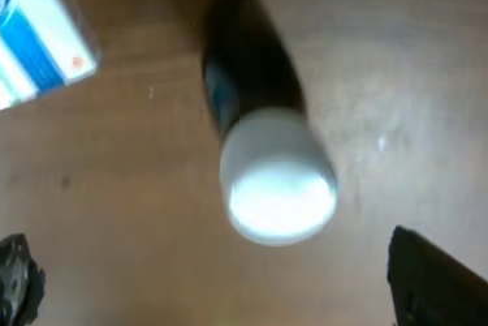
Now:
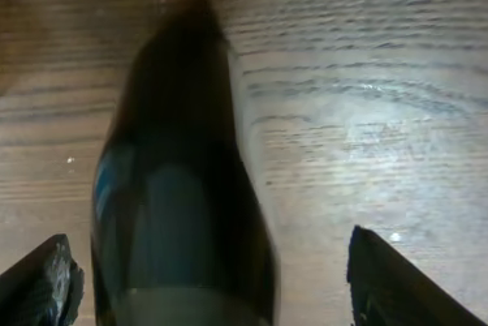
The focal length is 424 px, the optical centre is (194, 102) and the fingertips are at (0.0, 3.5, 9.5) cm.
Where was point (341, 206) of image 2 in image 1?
[343, 120]
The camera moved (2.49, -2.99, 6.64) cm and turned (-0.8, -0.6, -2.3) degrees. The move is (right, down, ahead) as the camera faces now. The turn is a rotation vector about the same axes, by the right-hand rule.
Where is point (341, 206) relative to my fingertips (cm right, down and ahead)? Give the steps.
In image 1: (343, 120)
Lens distortion: small
Corrected for the turn = (343, 120) rotated by (0.8, 0.6, 2.3) degrees = (347, 120)
Parallax in y = 120 - 206 = -86 px
Pixels from centre = 120 - 102 = 18 px
Depth = (focal length * move down - pixels from centre * move ahead) / parallax = (424 * (-2.99) - 18 * 6.64) / (-86) = (-1267.76 - 119.52) / (-86) = -1387.28 / (-86) = 16.1 cm
Right of the camera = (x - centre x) * depth / focal length = (341 - 194) * 16.1 / 424 = 5.6 cm
Down from the camera = (y - centre y) * depth / focal length = (206 - 102) * 16.1 / 424 = 3.9 cm
Offset = (right, down, depth) - fingertips = (5.6, 3.9, 16.1) - (0.0, 3.5, 9.5) = (5.6, 0.4, 6.6) cm
Between the fingers? no
